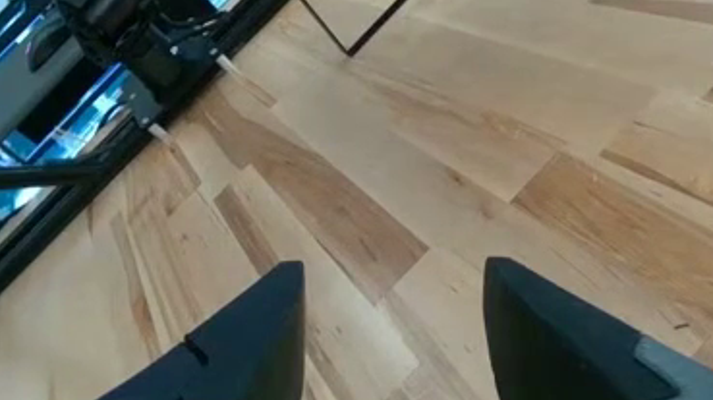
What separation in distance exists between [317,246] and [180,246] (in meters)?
0.16

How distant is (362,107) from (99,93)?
682mm

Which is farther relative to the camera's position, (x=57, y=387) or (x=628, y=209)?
(x=57, y=387)

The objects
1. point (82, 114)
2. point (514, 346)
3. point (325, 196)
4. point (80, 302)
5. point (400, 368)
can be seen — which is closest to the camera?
point (514, 346)

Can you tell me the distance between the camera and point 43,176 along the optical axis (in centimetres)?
66.4

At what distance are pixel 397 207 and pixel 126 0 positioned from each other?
1.382ft

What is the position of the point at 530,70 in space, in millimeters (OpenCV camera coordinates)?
(105, -78, 379)

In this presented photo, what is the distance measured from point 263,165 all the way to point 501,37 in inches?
8.25

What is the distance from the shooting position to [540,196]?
0.32 metres

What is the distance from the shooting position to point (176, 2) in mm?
1027

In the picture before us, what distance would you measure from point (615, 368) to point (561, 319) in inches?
0.52

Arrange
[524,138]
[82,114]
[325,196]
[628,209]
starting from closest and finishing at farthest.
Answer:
[628,209]
[524,138]
[325,196]
[82,114]

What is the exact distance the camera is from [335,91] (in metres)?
0.51

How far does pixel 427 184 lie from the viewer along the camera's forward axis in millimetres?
372

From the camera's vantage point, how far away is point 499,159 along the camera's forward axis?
1.144ft

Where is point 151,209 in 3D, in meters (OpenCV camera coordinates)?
(-0.194, 0.009, 0.589)

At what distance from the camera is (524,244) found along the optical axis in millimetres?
304

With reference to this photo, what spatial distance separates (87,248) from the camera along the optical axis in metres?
0.62

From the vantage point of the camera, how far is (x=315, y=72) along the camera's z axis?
55.4 centimetres

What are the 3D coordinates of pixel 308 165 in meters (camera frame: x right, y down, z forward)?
(-0.036, -0.026, 0.466)

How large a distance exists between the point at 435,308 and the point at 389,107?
181 mm

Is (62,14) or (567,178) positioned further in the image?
(62,14)
